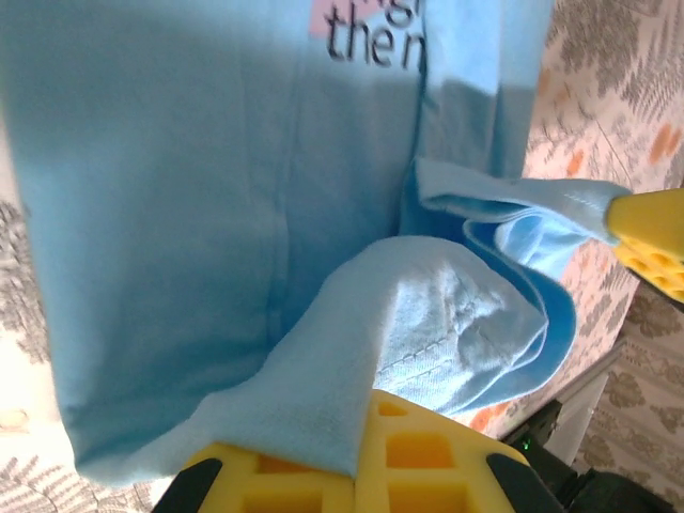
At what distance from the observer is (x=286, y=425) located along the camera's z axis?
7.2 centimetres

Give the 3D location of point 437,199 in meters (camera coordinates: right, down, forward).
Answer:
(0.038, -0.024, 0.171)

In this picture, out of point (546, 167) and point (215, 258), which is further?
point (546, 167)

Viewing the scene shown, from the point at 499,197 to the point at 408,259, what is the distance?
61 mm

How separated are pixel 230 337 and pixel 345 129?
0.316 ft

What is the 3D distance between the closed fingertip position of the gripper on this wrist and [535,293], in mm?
85

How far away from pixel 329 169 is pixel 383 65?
1.84 inches

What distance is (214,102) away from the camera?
5.27 inches

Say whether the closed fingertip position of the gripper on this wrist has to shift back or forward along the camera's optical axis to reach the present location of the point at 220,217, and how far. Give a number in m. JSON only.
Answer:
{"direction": "forward", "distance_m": 0.056}

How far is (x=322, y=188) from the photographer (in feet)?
0.562

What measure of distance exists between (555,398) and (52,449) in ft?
1.783

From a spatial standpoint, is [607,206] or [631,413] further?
[631,413]

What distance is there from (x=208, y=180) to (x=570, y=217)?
0.474ft

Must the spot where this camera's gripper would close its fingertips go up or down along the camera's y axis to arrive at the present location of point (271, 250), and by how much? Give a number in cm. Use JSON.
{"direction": "up", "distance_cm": 3.7}

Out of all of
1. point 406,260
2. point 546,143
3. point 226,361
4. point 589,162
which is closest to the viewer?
point 406,260

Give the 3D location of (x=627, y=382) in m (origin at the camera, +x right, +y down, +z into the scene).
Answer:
(0.448, 0.198, 0.654)

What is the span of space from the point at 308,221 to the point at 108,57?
8.7 centimetres

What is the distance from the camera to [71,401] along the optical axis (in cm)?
14.2

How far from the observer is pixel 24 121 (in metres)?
0.107

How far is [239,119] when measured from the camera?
0.461ft

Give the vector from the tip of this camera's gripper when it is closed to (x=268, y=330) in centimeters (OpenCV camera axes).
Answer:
(-3.5, -0.3, 8.6)

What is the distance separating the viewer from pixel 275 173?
6.15 inches

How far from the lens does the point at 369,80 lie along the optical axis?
0.165 m

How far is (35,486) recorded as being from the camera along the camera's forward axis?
0.483 feet

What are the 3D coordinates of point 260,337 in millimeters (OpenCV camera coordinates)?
(-37, 34, 179)

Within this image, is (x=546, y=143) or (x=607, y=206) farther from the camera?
(x=546, y=143)

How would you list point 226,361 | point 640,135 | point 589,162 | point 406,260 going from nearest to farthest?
point 406,260 → point 226,361 → point 589,162 → point 640,135
